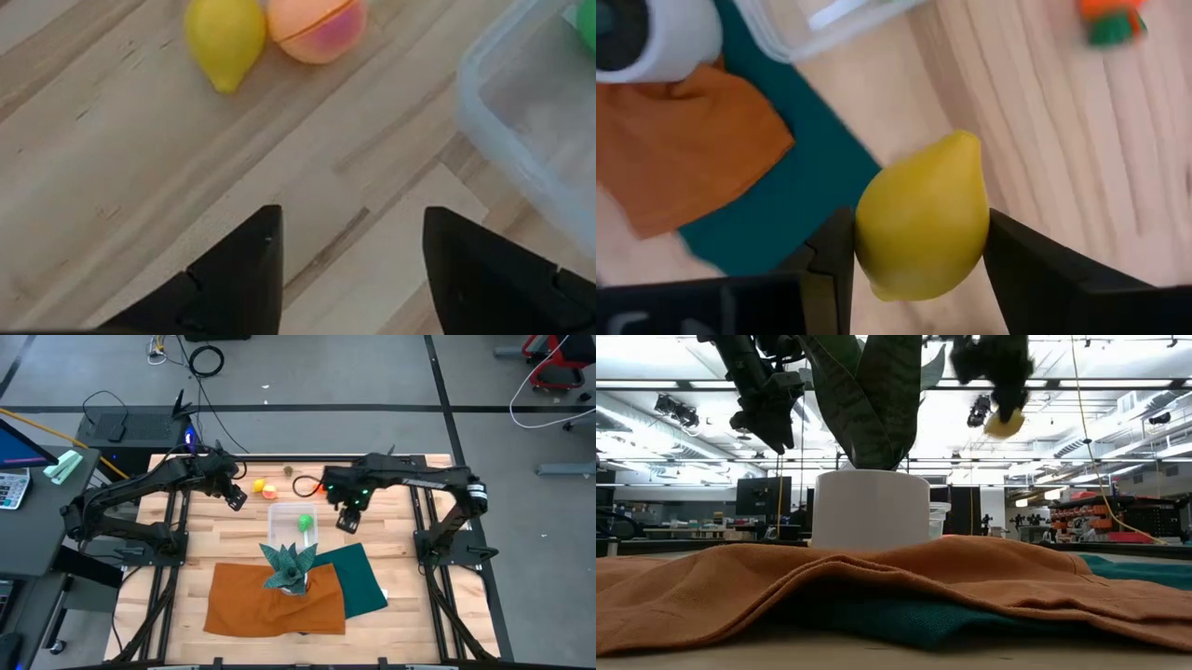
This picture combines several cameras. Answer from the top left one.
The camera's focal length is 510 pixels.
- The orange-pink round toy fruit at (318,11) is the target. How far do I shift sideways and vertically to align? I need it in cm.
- 0.7 centimetres to the left / 3.1 centimetres up.
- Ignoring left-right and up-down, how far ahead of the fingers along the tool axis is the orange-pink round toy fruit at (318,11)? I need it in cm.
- 16.7 centimetres.
